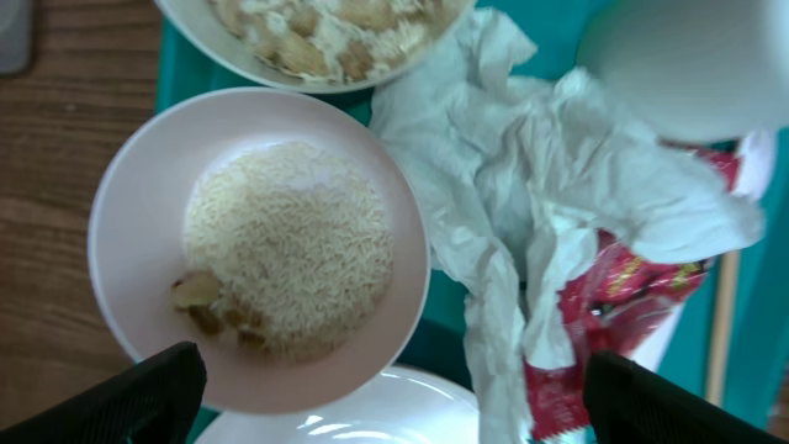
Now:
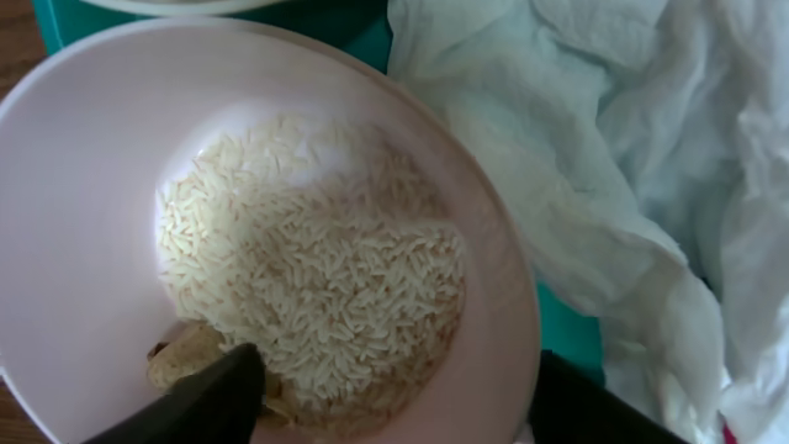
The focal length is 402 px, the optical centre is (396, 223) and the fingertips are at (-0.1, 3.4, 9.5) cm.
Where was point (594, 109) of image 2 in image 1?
[473, 173]
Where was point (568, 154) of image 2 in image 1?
[458, 195]
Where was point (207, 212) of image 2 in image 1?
[230, 198]
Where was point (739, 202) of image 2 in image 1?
[532, 228]
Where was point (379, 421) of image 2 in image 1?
[325, 350]
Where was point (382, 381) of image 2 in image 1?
[330, 323]
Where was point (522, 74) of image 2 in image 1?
[438, 148]
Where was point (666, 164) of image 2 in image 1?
[506, 207]
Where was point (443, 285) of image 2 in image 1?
[379, 265]
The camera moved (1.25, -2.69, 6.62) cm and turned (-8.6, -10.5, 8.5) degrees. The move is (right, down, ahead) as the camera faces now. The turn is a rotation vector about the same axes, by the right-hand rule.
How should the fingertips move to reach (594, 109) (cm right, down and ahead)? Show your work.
Same point in image 1: (473, 173)
Lens distortion: small
Corrected for the turn = (473, 173) rotated by (8.6, 10.5, -8.5) degrees = (543, 88)
Disparity in x = 543 − 594 = -51 px
Pixels from centre = 543 − 396 = 147 px
Depth = (focal length × move right − pixels from centre × move ahead) / disparity = (402 × 1.25 − 147 × 6.62) / (-51) = (502.5 − 973.14) / (-51) = -470.64 / (-51) = 9.2 cm
Right of the camera = (x − centre x) × depth / focal length = (594 − 396) × 9.2 / 402 = 4.5 cm
Down from the camera = (y − centre y) × depth / focal length = (109 − 223) × 9.2 / 402 = -2.6 cm
From the fingertips = (right, down, depth) − fingertips = (4.5, -2.6, 9.2) − (-0.1, 3.4, 9.5) = (4.6, -6.0, -0.3) cm
Would the fingertips close on that exact spot? no
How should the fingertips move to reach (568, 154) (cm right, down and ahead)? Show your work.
Same point in image 1: (458, 195)
Lens distortion: small
Corrected for the turn = (458, 195) rotated by (8.6, 10.5, -8.5) degrees = (529, 115)
Disparity in x = 529 − 568 = -39 px
Pixels from centre = 529 − 396 = 133 px
Depth = (focal length × move right − pixels from centre × move ahead) / disparity = (402 × 1.25 − 133 × 6.62) / (-39) = (502.5 − 880.46) / (-39) = -377.96 / (-39) = 9.7 cm
Right of the camera = (x − centre x) × depth / focal length = (568 − 396) × 9.7 / 402 = 4.2 cm
Down from the camera = (y − centre y) × depth / focal length = (154 − 223) × 9.7 / 402 = -1.7 cm
From the fingertips = (right, down, depth) − fingertips = (4.2, -1.7, 9.7) − (-0.1, 3.4, 9.5) = (4.3, -5.1, 0.2) cm
Would the fingertips close on that exact spot? no
